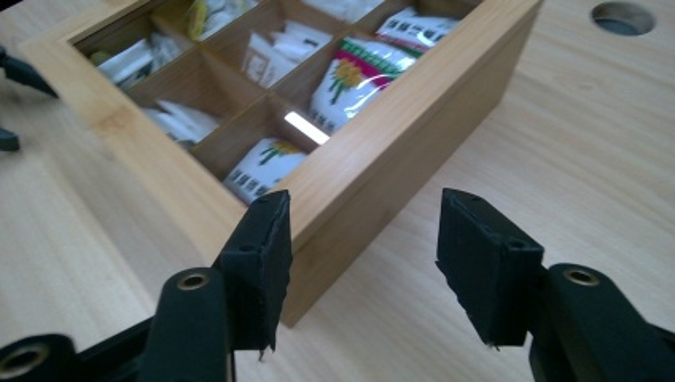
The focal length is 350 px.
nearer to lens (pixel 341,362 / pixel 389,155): pixel 389,155
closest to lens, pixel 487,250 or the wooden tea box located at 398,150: pixel 487,250
